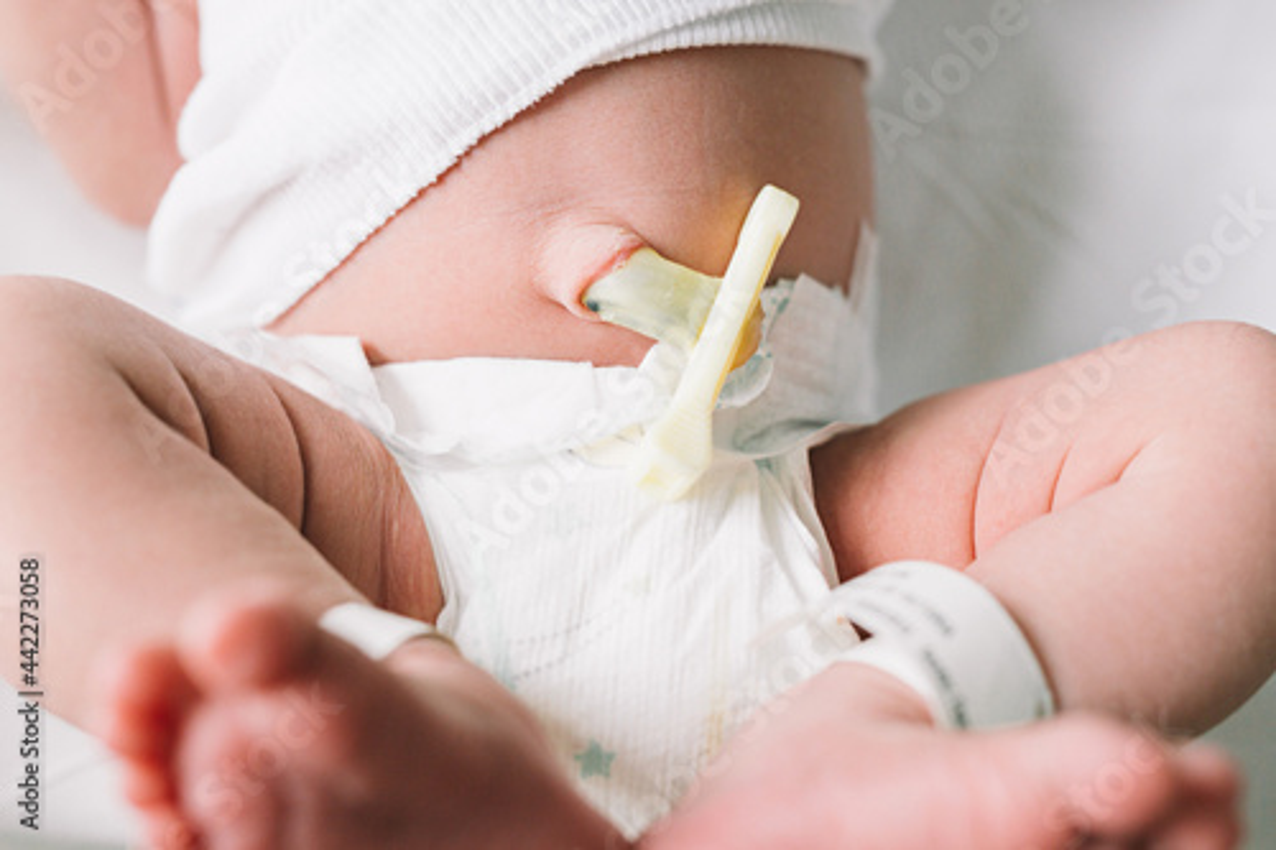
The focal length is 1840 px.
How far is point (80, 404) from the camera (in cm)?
29.1
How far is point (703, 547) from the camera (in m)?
0.350
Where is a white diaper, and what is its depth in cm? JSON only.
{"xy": [608, 547], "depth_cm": 34.7}
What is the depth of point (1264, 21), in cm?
47.9
